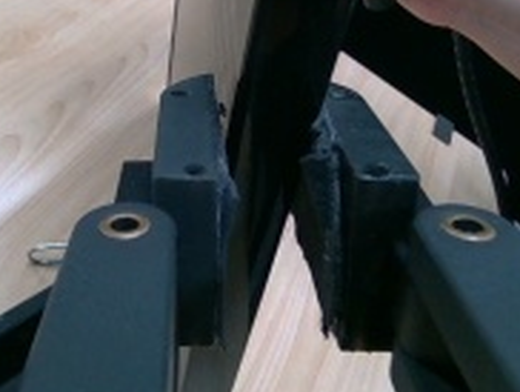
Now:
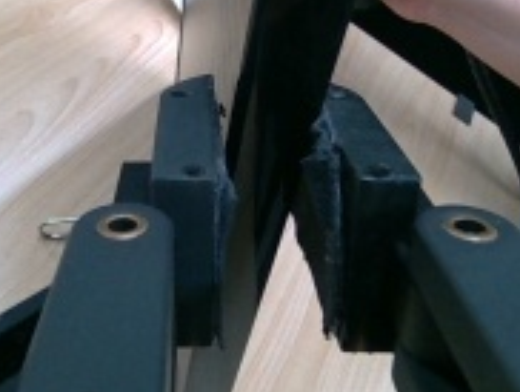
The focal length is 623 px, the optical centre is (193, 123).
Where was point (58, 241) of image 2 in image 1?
[47, 266]
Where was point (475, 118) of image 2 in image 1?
[455, 139]
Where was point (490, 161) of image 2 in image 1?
[469, 181]
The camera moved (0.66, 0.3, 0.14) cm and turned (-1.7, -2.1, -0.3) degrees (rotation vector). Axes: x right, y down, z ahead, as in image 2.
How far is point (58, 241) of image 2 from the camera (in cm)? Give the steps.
Same point in image 1: (47, 266)
Lens distortion: small
Without the rotation = (47, 266) rotated by (1.7, 2.1, 0.3) degrees = (71, 245)
Shift in x = 71 − 58 = 13 px
Pixels from centre = 71 − 193 = -122 px
Depth = (focal length × move right − pixels from centre × move ahead) / shift = (623 × 0.66 − (-122) × 0.14) / 13 = (411.18 − (-17.08)) / 13 = 428.26 / 13 = 32.9 cm
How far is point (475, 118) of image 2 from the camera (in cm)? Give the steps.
Same point in image 1: (455, 139)
Lens distortion: small
Without the rotation = (455, 139) rotated by (1.7, 2.1, 0.3) degrees = (482, 122)
Shift in x = 482 − 475 = 7 px, too small to triangulate
Estimated depth ≈ 62.4 cm
